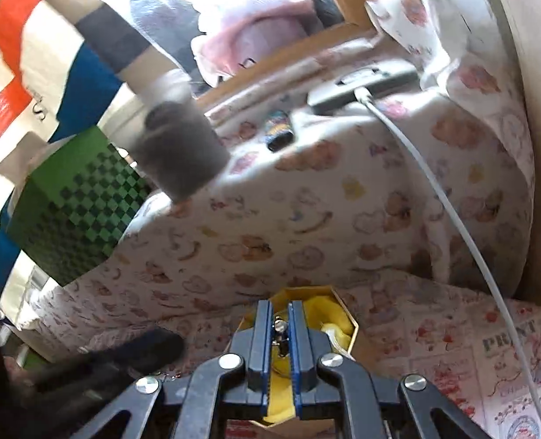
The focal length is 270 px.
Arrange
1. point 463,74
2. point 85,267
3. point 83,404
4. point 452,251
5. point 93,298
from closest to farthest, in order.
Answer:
point 83,404, point 463,74, point 452,251, point 85,267, point 93,298

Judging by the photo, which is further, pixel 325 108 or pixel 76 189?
pixel 76 189

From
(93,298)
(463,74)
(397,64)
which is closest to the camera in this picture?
(463,74)

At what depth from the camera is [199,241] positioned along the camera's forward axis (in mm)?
256

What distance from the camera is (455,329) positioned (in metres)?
0.169

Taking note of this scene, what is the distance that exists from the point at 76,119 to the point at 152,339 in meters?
0.297

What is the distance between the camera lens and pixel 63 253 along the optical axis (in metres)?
0.261

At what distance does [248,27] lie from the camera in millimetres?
293

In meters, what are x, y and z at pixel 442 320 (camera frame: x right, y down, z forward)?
(0.143, 0.083, 0.181)

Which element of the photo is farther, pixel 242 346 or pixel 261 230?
pixel 261 230

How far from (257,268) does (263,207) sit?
0.276 ft

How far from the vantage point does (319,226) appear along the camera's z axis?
0.219 metres

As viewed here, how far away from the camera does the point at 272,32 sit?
299mm

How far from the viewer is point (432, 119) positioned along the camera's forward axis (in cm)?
14.9

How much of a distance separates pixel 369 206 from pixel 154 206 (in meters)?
0.215

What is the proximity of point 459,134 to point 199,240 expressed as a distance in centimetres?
24.1

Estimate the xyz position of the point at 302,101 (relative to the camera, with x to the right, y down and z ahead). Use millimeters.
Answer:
(32, -122, 258)

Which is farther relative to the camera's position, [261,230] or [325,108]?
[261,230]

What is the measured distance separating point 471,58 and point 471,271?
219 mm

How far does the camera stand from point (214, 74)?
339mm

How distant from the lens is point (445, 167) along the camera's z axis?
169 millimetres

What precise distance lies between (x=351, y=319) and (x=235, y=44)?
356mm

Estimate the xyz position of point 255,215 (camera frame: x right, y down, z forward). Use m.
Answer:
(-0.012, -0.003, 0.219)
